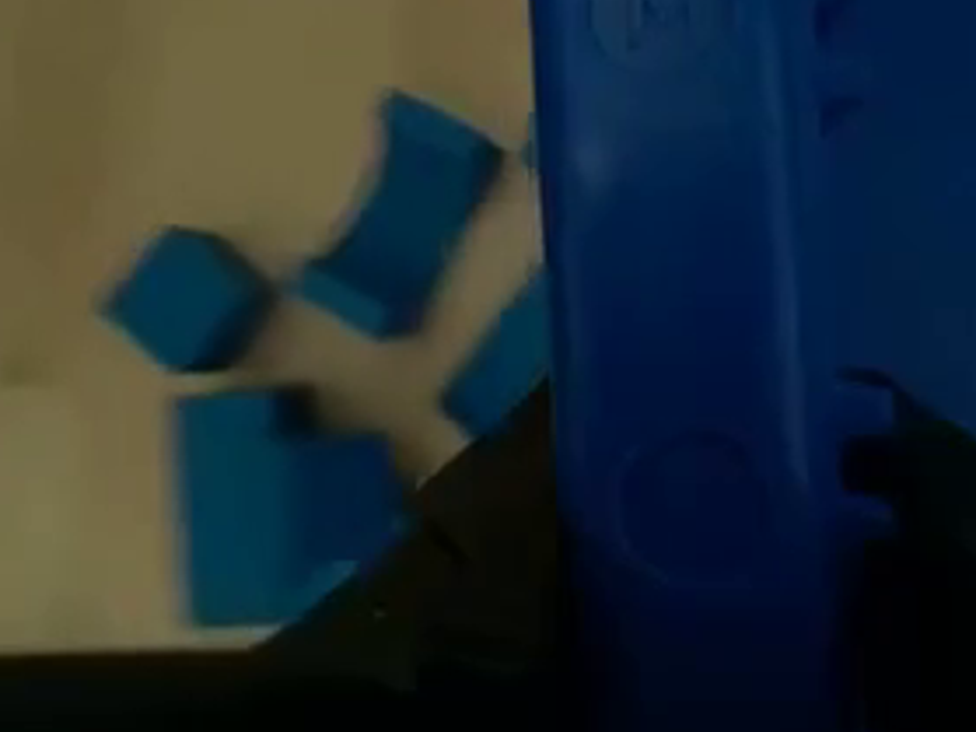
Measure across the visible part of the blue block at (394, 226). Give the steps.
Physical size ≈ 6.0 cm
Opposite edges: (348, 321), (449, 118)
Size in the image = √((449 − 348)² + (321 − 118)²) = 227 px
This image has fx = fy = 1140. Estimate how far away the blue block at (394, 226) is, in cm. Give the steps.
Depth = focal length × physical size ÷ size in the image = 1140 × 6.0 ÷ 227 = 30.1 cm
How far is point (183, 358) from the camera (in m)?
0.29
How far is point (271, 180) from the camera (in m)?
0.33
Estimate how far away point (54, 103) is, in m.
0.34
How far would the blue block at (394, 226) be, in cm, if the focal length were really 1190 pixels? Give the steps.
Depth = focal length × physical size ÷ size in the image = 1190 × 6.0 ÷ 227 = 31.5 cm
